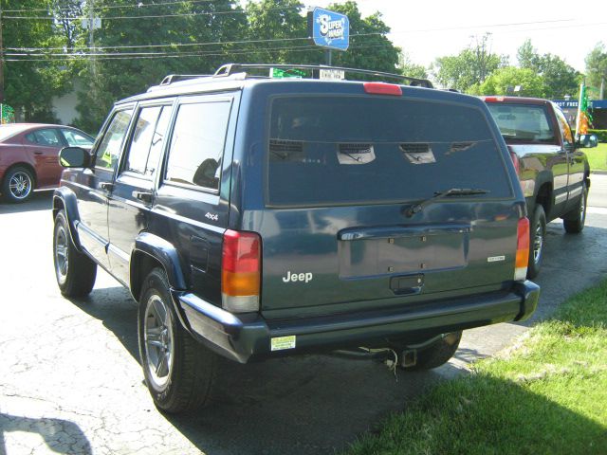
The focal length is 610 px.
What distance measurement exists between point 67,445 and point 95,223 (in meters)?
2.16

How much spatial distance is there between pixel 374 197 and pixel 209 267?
0.93m

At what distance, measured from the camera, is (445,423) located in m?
3.41

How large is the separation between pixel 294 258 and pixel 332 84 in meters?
0.96

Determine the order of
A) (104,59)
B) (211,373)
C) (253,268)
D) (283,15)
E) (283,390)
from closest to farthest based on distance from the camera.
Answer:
(253,268), (211,373), (283,390), (104,59), (283,15)

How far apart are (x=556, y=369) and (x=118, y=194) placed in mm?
3349

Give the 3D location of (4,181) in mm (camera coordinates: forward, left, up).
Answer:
(12352, 6056, 931)

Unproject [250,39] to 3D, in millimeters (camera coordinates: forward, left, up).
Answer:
(60031, 5178, 18520)

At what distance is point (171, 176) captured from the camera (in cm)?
369

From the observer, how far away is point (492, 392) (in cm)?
380

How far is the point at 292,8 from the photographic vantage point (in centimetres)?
6150

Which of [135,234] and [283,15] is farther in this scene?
[283,15]

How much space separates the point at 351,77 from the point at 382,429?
5511cm

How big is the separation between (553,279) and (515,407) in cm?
395

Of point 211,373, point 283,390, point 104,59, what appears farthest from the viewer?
point 104,59

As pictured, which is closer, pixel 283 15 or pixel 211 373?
pixel 211 373

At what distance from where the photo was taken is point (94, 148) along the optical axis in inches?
216

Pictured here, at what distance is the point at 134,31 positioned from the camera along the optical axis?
166 feet

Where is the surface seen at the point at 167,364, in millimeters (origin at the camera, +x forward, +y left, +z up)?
(3674, 819, -825)

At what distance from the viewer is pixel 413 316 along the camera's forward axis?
10.7ft

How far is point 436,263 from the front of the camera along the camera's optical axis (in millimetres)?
3375

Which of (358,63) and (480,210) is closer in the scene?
(480,210)

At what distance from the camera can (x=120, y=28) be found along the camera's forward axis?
165 feet
